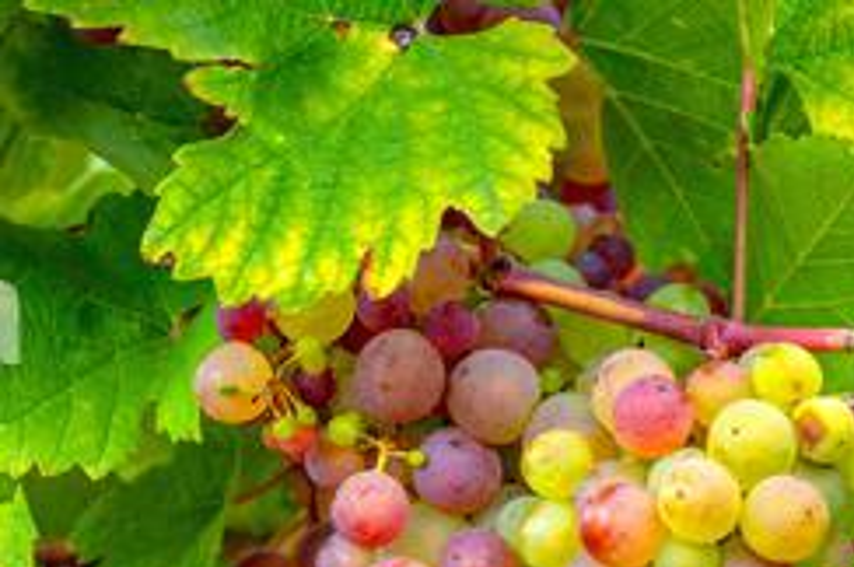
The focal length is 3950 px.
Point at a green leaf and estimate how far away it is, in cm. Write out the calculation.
Pixel: (358, 159)
Opposite edges: (148, 246), (568, 64)
Span in pixels = √((568 − 148)² + (246 − 64)²) = 458 px
Real span ≈ 8.1 cm
Depth = focal length × real span / span in pixels = 3950 × 8.1 / 458 = 69.9 cm
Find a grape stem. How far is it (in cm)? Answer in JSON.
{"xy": [663, 320], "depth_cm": 70.6}
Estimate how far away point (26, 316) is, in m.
0.747
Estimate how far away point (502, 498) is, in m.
0.714
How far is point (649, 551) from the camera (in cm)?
68.2
